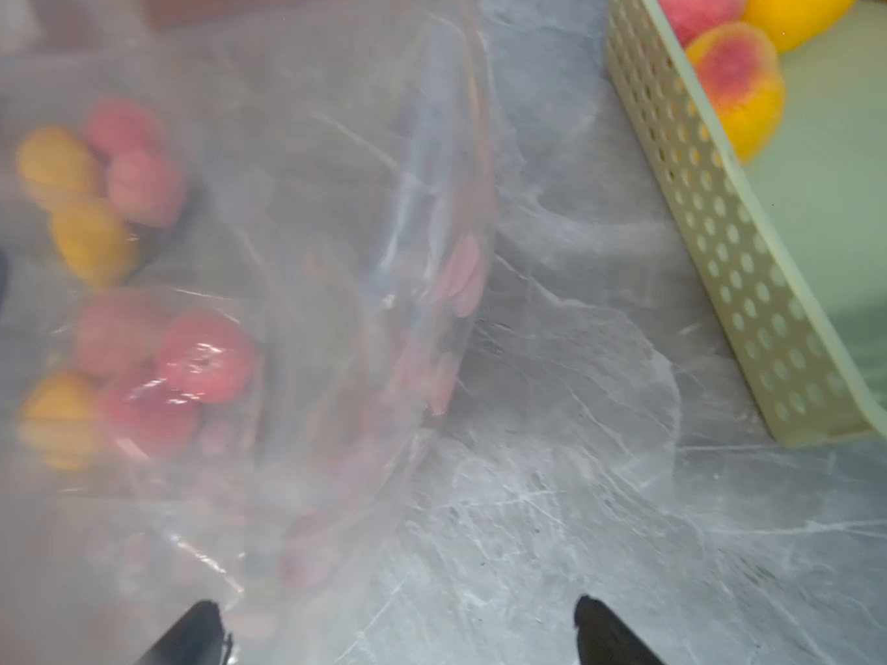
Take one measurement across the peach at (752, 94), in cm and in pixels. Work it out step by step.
True size ≈ 5.8 cm
Opposite edges: (718, 27), (772, 134)
Size in pixels = √((772 - 718)² + (134 - 27)²) = 120 px
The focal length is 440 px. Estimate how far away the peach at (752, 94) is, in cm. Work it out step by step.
Depth = focal length × true size / size in pixels = 440 × 5.8 / 120 = 21.3 cm
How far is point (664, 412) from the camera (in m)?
0.241
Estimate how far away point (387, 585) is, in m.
0.259
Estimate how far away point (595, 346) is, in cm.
26.1
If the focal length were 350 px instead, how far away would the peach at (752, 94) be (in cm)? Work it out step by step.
Depth = focal length × true size / size in pixels = 350 × 5.8 / 120 = 16.9 cm
